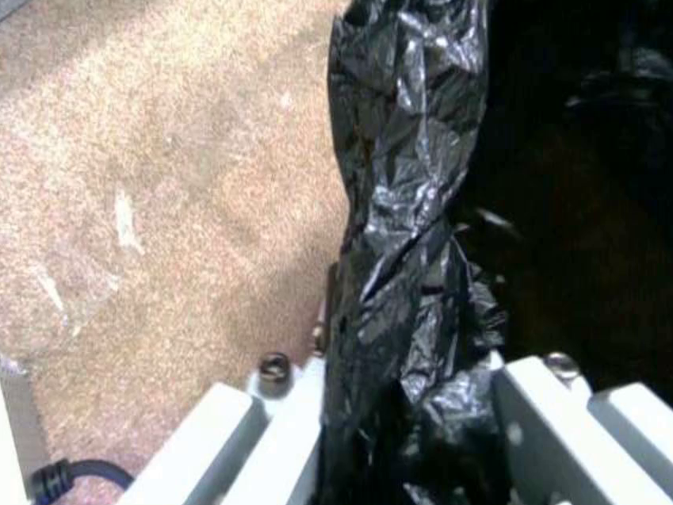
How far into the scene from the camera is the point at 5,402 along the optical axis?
21.9cm

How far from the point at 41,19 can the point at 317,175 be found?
240 millimetres

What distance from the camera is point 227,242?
31.7 centimetres

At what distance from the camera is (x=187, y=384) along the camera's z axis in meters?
0.286

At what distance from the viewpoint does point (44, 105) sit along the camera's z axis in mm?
306

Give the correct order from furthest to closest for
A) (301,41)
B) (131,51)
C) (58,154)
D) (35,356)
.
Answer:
1. (301,41)
2. (131,51)
3. (58,154)
4. (35,356)

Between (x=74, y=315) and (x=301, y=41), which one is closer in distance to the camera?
(x=74, y=315)

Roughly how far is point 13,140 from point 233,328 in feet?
0.617

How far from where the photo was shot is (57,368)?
26.3 cm

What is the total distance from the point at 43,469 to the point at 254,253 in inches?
6.52

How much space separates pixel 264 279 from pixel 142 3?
0.222 m

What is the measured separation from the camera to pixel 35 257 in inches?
10.85

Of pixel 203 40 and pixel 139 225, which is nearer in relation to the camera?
pixel 139 225

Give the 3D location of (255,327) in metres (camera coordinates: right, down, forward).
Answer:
(-0.063, 0.044, 0.309)

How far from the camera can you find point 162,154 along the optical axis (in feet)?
1.060

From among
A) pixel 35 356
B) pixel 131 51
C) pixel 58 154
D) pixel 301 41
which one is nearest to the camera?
pixel 35 356

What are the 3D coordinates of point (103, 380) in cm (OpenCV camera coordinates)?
(-15.7, 6.5, 26.9)

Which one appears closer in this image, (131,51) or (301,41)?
(131,51)

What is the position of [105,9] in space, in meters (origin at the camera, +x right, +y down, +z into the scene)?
(-0.199, -0.158, 0.345)

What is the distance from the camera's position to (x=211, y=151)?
0.337m

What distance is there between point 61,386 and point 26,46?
0.666 feet

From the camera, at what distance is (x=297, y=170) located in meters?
0.351
